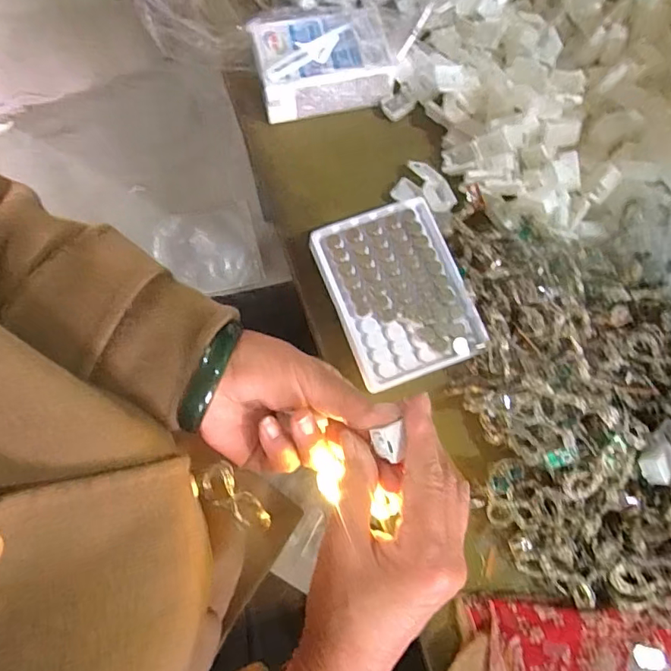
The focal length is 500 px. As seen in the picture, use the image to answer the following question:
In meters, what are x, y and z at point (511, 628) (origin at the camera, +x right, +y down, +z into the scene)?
(0.115, 0.192, 0.322)

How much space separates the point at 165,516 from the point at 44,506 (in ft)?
0.183

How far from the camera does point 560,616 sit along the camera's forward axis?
0.323 metres

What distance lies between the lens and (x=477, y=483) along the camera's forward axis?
1.179 ft

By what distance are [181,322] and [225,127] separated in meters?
1.051

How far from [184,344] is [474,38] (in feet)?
1.152

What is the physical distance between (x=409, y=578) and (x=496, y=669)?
5.53 inches

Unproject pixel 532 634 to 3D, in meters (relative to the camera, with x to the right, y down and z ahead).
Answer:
(0.128, 0.195, 0.321)

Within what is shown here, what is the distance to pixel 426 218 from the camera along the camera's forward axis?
38.2 cm

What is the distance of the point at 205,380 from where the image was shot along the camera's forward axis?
27.1 centimetres

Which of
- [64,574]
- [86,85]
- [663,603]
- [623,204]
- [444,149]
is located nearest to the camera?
[64,574]

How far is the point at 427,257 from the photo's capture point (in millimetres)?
369

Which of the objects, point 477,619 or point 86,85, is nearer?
point 477,619

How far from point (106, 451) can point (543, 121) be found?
14.33 inches

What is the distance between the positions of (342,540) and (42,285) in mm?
203

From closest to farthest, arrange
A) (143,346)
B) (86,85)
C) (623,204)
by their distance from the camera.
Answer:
(143,346) → (623,204) → (86,85)

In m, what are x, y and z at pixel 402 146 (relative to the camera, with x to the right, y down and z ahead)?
(0.057, -0.160, 0.421)

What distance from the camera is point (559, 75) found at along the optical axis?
375 millimetres

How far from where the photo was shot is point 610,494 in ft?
1.048

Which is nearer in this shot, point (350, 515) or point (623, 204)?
point (350, 515)

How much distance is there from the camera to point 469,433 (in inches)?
14.51

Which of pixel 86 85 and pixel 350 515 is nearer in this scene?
pixel 350 515

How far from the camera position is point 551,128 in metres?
0.369
